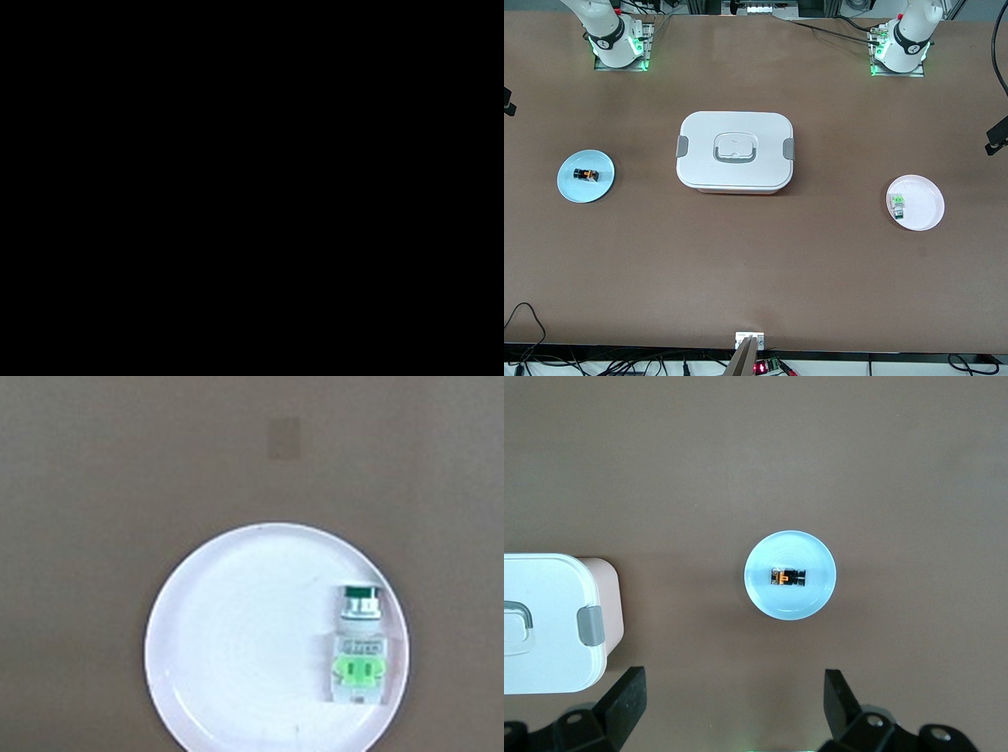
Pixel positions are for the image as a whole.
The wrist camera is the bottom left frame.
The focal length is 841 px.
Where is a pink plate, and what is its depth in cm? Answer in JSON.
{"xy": [232, 694], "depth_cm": 60.3}
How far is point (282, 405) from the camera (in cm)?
59.9
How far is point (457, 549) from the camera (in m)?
0.602
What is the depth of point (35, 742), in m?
0.604
